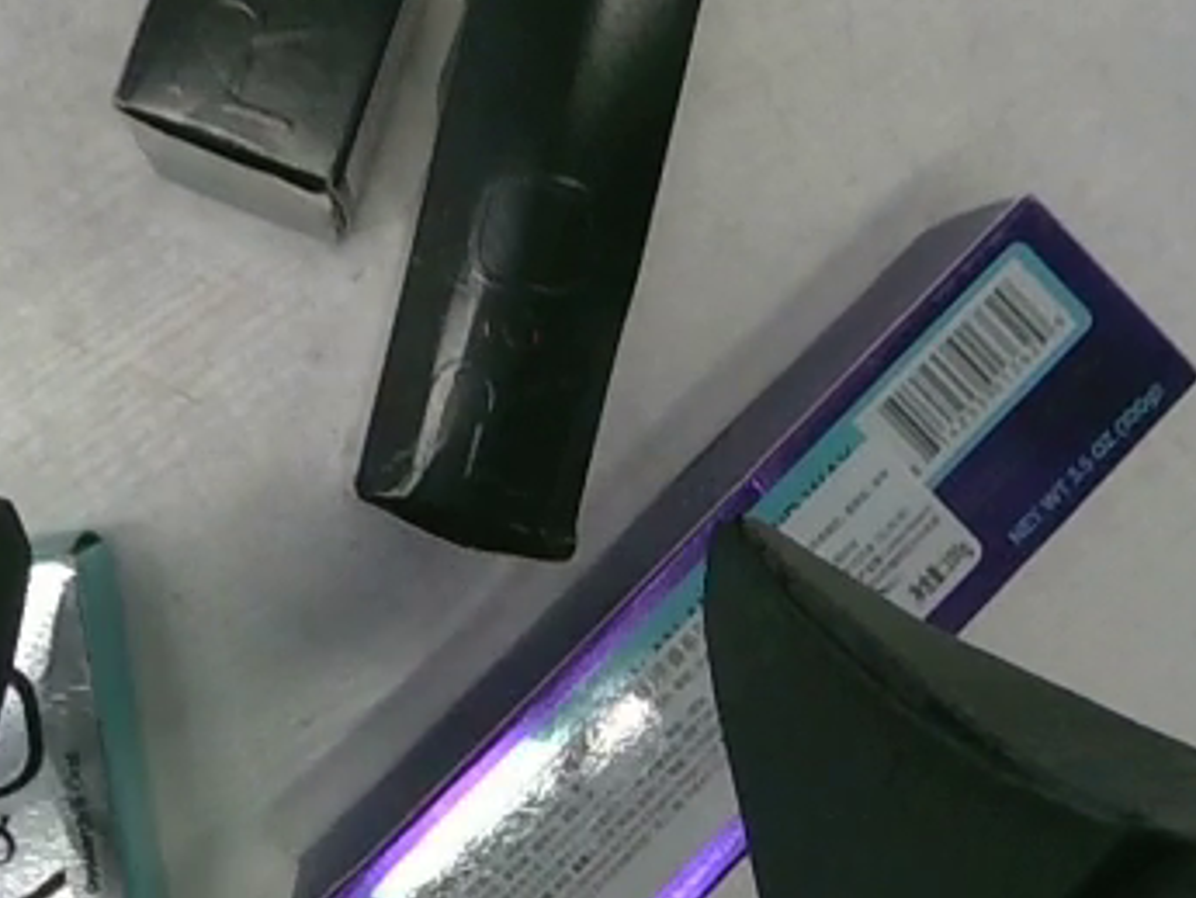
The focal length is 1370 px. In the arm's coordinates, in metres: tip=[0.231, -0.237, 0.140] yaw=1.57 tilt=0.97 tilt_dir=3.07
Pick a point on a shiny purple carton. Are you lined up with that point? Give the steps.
Shiny purple carton: pixel (594, 795)
Where the gripper would land if lowered straight down: (326, 523)
Error right in the image ≈ 0.045 m
Error up in the image ≈ -0.046 m
Image right, in the arm's axes = (cos(yaw), sin(yaw)) = (cos(1.57), sin(1.57)) = (0.001, 1.000)
Image up, in the arm's axes = (-sin(yaw), cos(yaw)) = (-1.000, 0.001)
Move = error right × image right + error up × image up = 0.045 × (0.001, 1.000) + (-0.046) × (-1.000, 0.001) = (0.046, 0.045) m
Goal = tip + move = (0.231, -0.237) + (0.046, 0.045) = (0.277, -0.192) m
Distance to move = √(0.046² + 0.045²) = 0.064 m
Lined up (within 0.02 m)? 0.064 ≥ 0.02, so no
